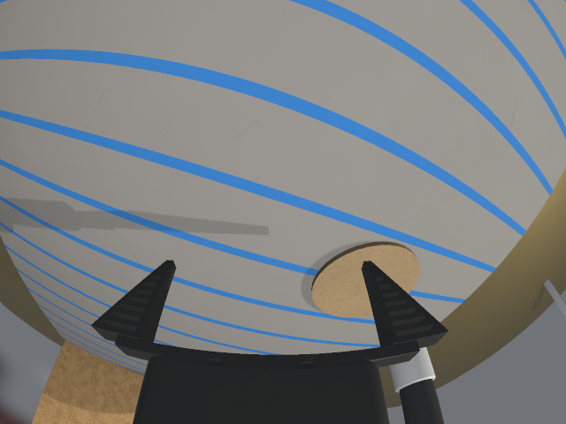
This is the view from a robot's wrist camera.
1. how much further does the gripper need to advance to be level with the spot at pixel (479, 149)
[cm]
2.8 cm from the fingertips.
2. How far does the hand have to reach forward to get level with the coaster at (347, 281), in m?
That'd be 0.023 m.
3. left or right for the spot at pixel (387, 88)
Right, I think.
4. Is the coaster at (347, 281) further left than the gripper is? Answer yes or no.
no
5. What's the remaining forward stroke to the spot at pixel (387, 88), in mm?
29 mm.
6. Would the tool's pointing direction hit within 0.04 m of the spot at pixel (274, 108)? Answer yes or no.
no
